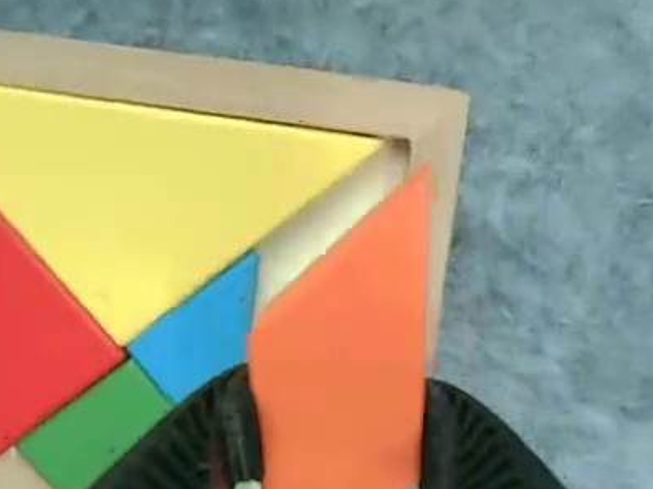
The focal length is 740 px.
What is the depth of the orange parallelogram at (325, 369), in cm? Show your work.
Actual span ≈ 2.8 cm
Opposite edges: (248, 368), (425, 372)
Apparent span = √((425 - 248)² + (372 - 368)²) = 177 px
Depth = focal length · actual span / apparent span = 740 · 2.8 / 177 = 11.7 cm
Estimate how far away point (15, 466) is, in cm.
16.8
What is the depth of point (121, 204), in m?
0.15
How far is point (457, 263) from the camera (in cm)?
15.5
